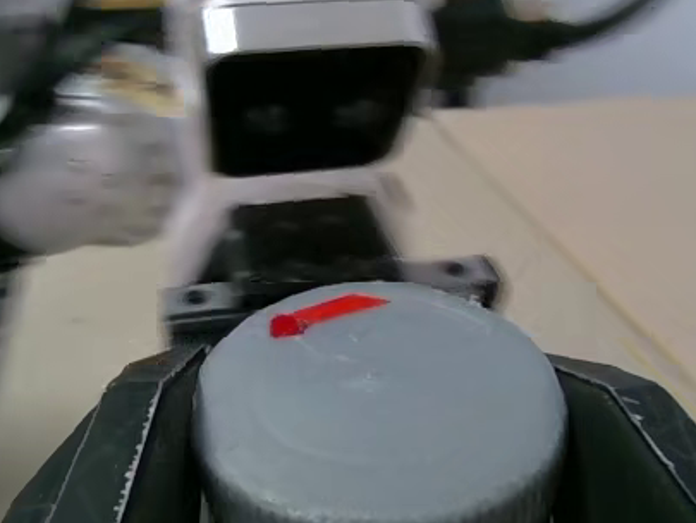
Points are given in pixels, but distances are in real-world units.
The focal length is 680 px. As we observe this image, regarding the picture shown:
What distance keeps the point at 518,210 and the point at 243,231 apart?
433 millimetres

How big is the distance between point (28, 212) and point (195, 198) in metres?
0.096

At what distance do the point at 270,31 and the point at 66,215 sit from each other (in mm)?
141

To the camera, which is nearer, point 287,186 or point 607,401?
point 607,401

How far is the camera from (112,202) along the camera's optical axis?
22.6 centimetres

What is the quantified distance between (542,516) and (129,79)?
0.606ft

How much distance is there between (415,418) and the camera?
80 millimetres

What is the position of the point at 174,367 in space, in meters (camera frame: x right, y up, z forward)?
(-0.023, -0.014, 0.087)

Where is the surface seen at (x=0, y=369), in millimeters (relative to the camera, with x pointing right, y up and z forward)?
(-196, -60, 369)

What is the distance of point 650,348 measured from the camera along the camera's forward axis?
41.7cm

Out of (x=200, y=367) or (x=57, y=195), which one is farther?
(x=57, y=195)

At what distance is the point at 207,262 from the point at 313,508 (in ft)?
0.321

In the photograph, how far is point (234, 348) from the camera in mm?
93

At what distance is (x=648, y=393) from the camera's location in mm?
80

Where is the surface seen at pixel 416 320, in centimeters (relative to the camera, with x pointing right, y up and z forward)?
(1.0, -0.9, 9.8)

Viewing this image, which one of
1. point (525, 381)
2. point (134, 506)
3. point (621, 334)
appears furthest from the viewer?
point (621, 334)

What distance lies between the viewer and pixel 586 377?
0.274 feet

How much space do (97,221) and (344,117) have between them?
13.1 cm

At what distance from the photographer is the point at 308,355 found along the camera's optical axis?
9.1cm

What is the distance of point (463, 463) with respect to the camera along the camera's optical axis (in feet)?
0.246

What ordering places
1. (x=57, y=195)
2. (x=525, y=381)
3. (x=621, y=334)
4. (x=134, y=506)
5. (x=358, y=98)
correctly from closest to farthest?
(x=134, y=506)
(x=525, y=381)
(x=358, y=98)
(x=57, y=195)
(x=621, y=334)

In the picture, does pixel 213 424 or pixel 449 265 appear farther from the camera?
pixel 449 265

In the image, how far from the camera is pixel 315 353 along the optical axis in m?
0.091
